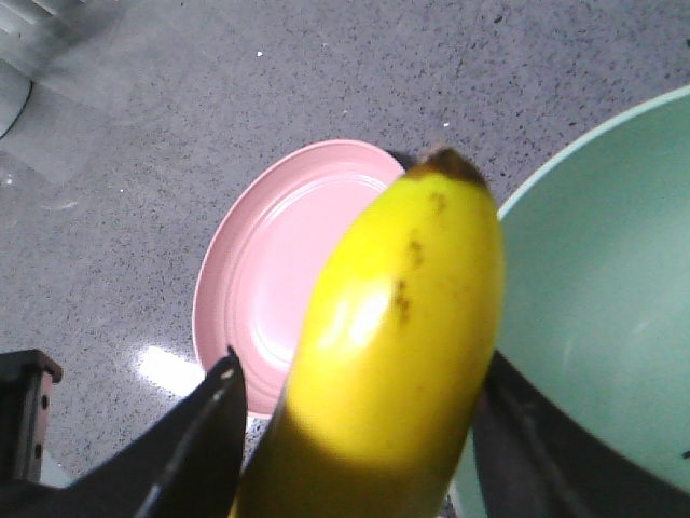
the surface at (x=526, y=124) depth - 33.0 cm
nearer of the surface at (x=353, y=144) and the surface at (x=66, y=189) - The surface at (x=353, y=144)
range the surface at (x=573, y=331) to the surface at (x=290, y=394) - 17.5 cm
the surface at (x=284, y=151) camera distance - 47.1 cm
the surface at (x=290, y=394) observed depth - 9.5 cm
